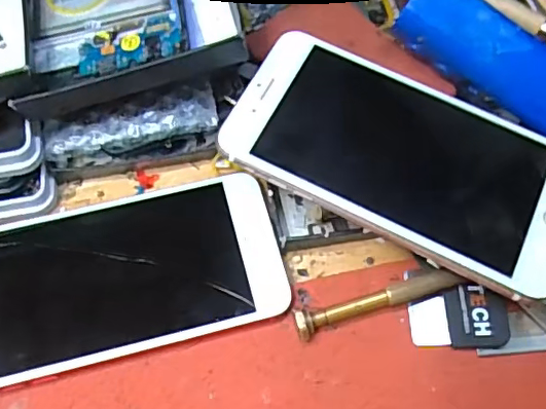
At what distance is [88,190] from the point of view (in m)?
0.289

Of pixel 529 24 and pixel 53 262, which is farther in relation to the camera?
pixel 529 24

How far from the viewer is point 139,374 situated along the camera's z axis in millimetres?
246

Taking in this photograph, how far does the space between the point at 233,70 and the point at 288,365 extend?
0.149 m

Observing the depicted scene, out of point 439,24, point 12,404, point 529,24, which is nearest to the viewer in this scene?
point 12,404

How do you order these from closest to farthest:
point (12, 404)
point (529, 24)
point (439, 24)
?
point (12, 404), point (439, 24), point (529, 24)

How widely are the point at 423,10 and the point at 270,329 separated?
159mm

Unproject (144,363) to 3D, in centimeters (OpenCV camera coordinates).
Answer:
(-5.6, 6.9, 24.9)

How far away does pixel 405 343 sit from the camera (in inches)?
9.92

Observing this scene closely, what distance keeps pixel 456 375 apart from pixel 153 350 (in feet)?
0.430

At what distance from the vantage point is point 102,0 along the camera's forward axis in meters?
0.254

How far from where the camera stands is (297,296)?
0.859ft

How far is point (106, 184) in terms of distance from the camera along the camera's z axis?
11.47 inches

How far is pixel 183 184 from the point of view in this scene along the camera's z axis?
0.958ft

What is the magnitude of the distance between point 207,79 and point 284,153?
0.062 metres

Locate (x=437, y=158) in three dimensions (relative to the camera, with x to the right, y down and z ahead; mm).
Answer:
(74, -21, 259)

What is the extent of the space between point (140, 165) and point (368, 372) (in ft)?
0.489

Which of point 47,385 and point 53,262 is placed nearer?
point 47,385

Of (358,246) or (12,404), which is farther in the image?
(358,246)

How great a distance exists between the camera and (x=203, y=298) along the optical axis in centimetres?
25.8

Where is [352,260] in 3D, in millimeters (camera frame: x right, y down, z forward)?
(38, 27, 276)

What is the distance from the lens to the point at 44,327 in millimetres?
250
